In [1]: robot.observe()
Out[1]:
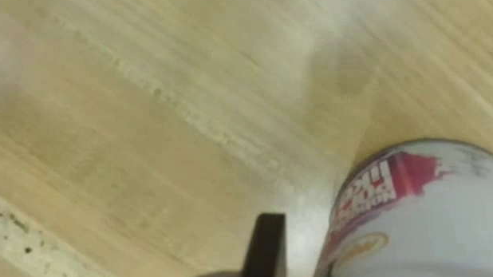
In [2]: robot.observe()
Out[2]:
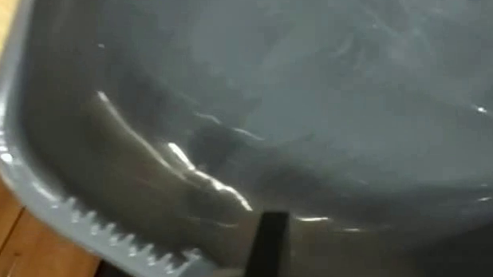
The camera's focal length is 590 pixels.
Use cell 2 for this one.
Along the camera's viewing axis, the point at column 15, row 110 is 199 mm out.
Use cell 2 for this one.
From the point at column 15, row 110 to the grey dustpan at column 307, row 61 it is 103 mm.
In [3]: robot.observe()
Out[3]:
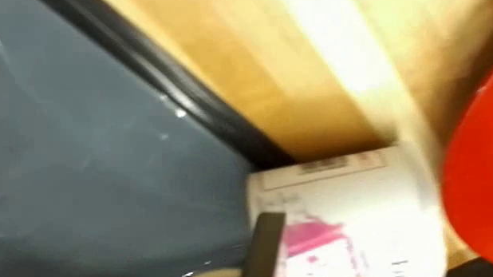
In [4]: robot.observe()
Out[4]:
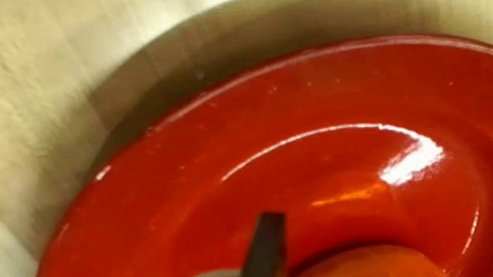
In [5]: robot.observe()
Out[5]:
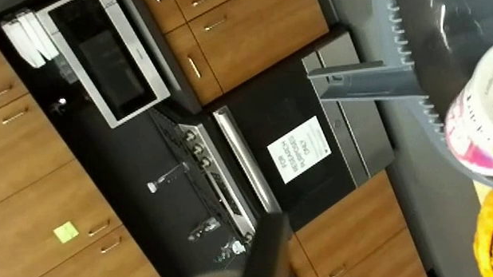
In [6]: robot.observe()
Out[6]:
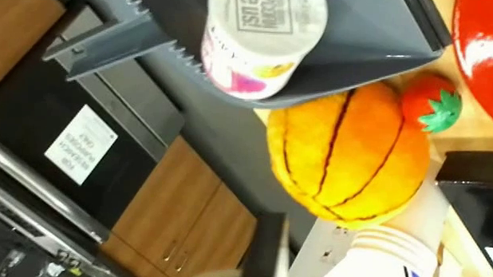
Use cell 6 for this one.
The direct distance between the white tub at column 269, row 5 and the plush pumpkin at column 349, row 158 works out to 126 mm.
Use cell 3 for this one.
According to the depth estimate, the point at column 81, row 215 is 349 mm from the camera.
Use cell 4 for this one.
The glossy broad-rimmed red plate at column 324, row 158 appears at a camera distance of 244 mm.
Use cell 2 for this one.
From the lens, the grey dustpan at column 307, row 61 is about 229 mm away.
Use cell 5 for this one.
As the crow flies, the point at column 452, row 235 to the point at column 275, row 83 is 1057 mm.
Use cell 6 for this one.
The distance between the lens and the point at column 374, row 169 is 436 mm.
